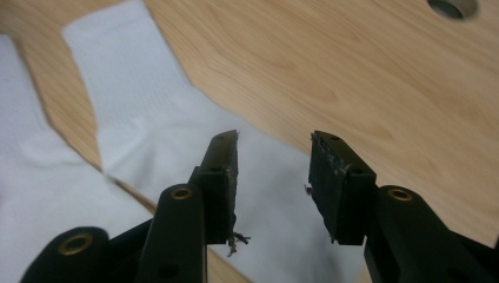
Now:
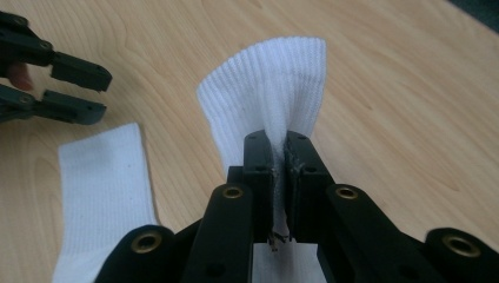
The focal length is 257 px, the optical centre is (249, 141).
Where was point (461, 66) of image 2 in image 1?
out of view
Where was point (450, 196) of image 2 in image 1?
[353, 47]
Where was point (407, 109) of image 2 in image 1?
out of view
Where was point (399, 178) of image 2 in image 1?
[305, 41]
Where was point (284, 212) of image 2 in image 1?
on the gripper
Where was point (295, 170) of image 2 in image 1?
on the gripper
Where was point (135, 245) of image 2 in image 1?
on the gripper
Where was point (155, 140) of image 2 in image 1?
[37, 52]
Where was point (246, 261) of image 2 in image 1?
on the gripper
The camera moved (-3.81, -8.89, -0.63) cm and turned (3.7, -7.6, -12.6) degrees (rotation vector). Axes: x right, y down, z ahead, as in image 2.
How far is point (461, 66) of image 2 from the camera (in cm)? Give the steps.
In image 1: out of view, so can't triangulate
Depth by eye ≈ 27.4 cm
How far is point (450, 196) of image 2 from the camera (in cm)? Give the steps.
In image 1: (353, 47)
Lens distortion: small
With the camera's turn undone = (353, 47) rotated by (-3.7, 7.6, 12.6) degrees = (410, 89)
Shift in y = 89 - 196 = -107 px
Pixels from centre = 89 - 141 = -52 px
Depth = (focal length * move down - pixels from centre * move ahead) / shift = (257 * (-8.89) - (-52) * (-0.63)) / (-107) = (-2284.73 - 32.76) / (-107) = -2317.49 / (-107) = 21.7 cm
